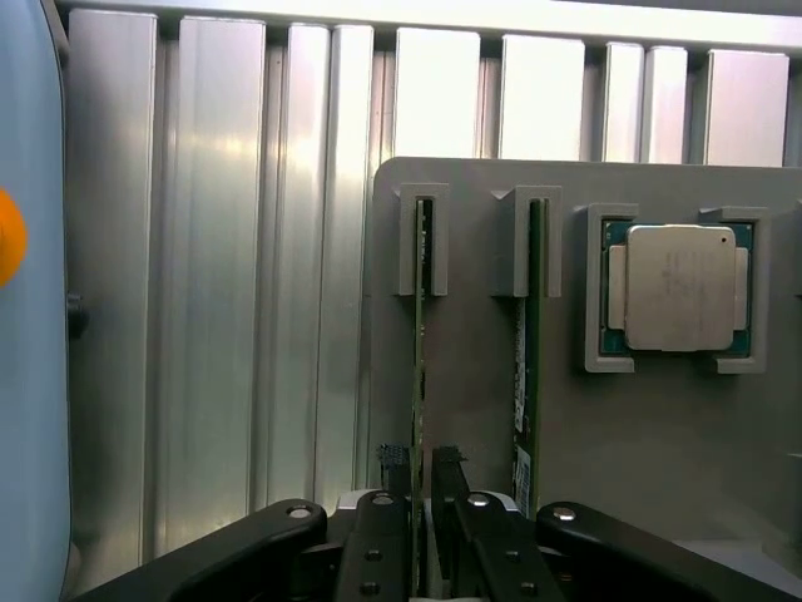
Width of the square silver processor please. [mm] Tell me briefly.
I'd estimate 39 mm.
